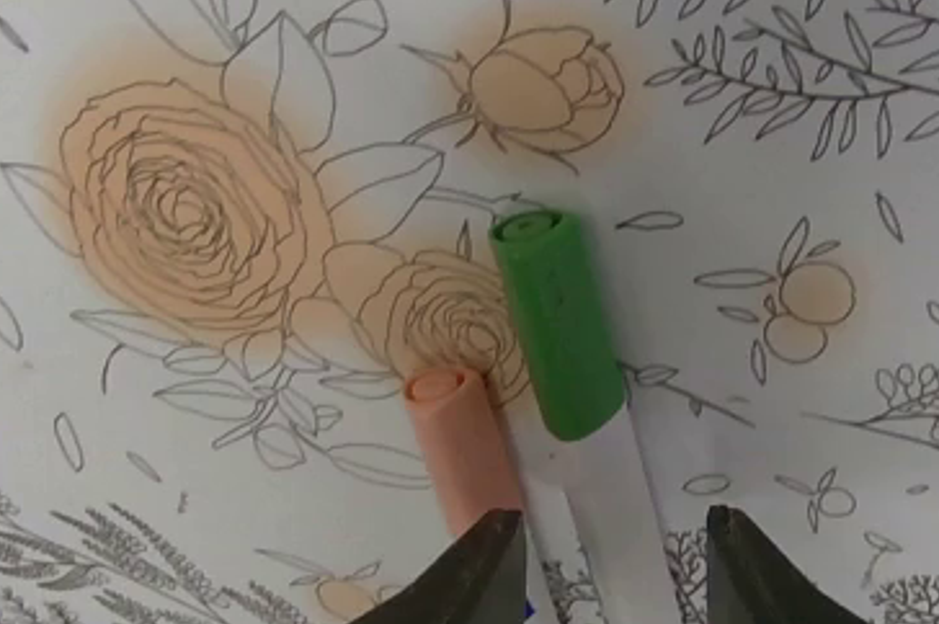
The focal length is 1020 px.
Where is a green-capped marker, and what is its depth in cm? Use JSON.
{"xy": [545, 261], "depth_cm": 13.1}
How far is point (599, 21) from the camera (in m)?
0.120
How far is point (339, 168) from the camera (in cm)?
13.6
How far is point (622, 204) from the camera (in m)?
0.133
